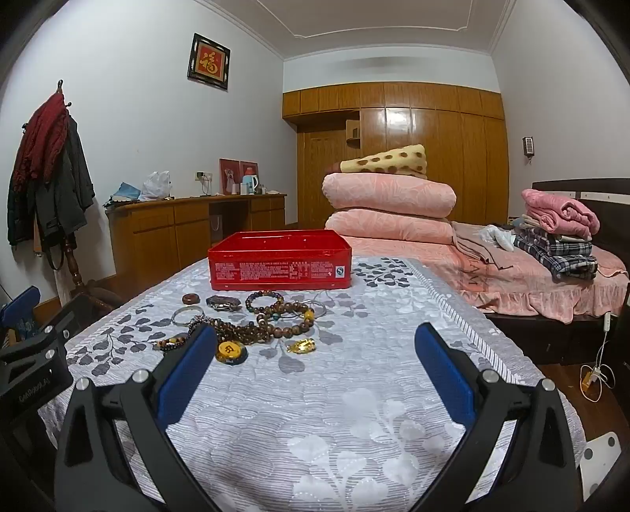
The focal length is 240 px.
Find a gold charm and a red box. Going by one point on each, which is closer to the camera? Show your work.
Gold charm: at (305, 345), depth ≈ 24.1 cm
Red box: at (314, 258), depth ≈ 38.8 cm
Comparison: 24.1 < 38.8
Answer: gold charm
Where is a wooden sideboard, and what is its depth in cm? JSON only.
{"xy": [158, 239], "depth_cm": 145.1}
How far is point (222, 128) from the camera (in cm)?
240.8
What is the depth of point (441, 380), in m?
0.078
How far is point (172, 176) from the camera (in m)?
1.910
